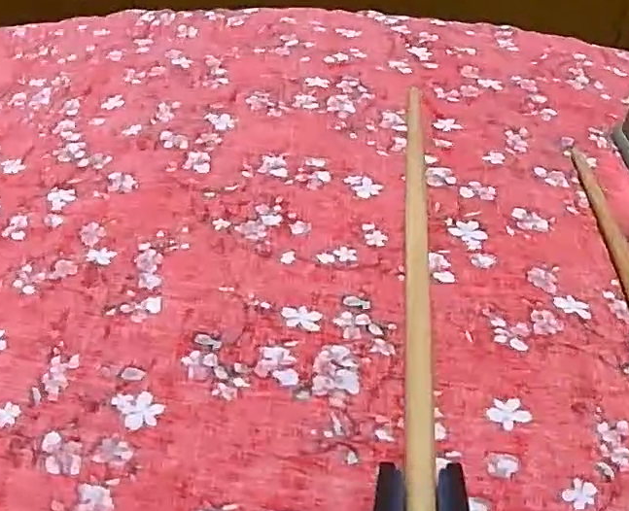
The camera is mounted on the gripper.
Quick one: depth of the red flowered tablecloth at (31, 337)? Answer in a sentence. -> Seen from the camera, the red flowered tablecloth at (31, 337) lies at a depth of 15.7cm.
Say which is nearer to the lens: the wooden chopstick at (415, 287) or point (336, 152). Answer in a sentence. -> Between the wooden chopstick at (415, 287) and point (336, 152), the one that comes first in depth is the wooden chopstick at (415, 287).
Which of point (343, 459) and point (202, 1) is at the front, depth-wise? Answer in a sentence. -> The nearer to the camera, of point (343, 459) and point (202, 1), is point (343, 459).
